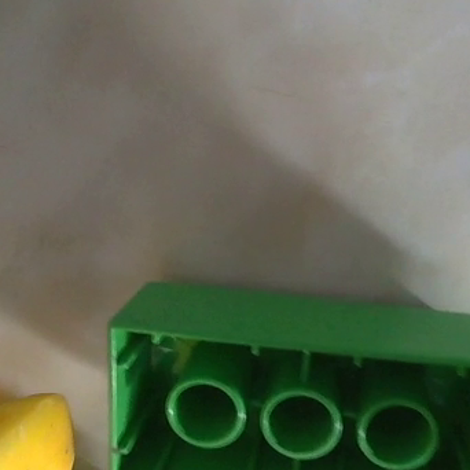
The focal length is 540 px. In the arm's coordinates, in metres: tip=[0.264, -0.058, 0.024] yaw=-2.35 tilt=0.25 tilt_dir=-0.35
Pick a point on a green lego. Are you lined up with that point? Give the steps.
Green lego: pixel (305, 410)
Going straight down, the gripper lands at: (295, 421)
Error right in the picture ≈ 0.002 m
Error up in the picture ≈ 0.002 m
Picture right, in the arm's axes = (cos(yaw), sin(yaw)) = (cos(-2.35), sin(-2.35)) = (-0.703, -0.711)
Picture up, in the arm's axes = (-sin(yaw), cos(yaw)) = (0.711, -0.703)
Move = error right × picture right + error up × picture up = 0.002 × (-0.703, -0.711) + 0.002 × (0.711, -0.703) = (0.000, -0.003) m
New position = tip + move = (0.264, -0.058) + (0.000, -0.003) = (0.264, -0.061) m
Length of the move = √(0.000² + (-0.003)²) = 0.003 m
Lined up (within 0.02 m)? 0.003 < 0.02, so yes
